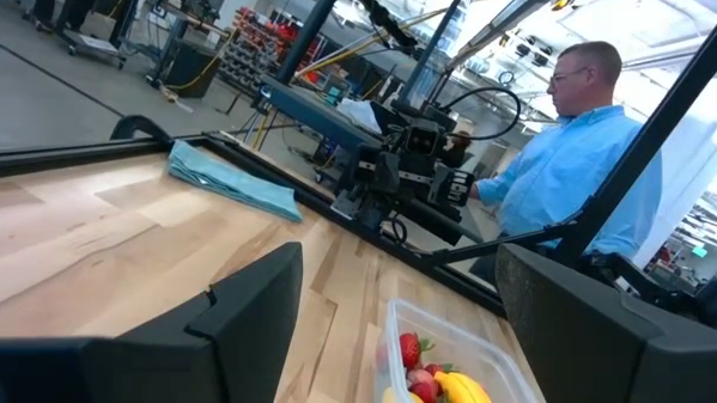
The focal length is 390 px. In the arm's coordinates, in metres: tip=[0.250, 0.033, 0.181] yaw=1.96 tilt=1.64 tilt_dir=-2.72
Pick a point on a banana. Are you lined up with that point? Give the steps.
Banana: at (460, 380)
Spot straight below the gripper: below the image
Offset right in the image ≈ 0.163 m
Offset up in the image ≈ 0.182 m
Image right, in the arm's axes = (cos(yaw), sin(yaw)) = (cos(1.96), sin(1.96)) = (-0.379, 0.925)
Image up, in the arm's axes = (-sin(yaw), cos(yaw)) = (-0.925, -0.379)
Move = offset right · image right + offset up · image up = 0.163 · (-0.379, 0.925) + 0.182 · (-0.925, -0.379) = (-0.230, 0.082) m
Target = tip + move = (0.250, 0.033) + (-0.230, 0.082) = (0.020, 0.115) m
Distance to move = √((-0.230)² + 0.082²) = 0.244 m
Lined up (within 0.02 m)? 0.244 ≥ 0.02, so no
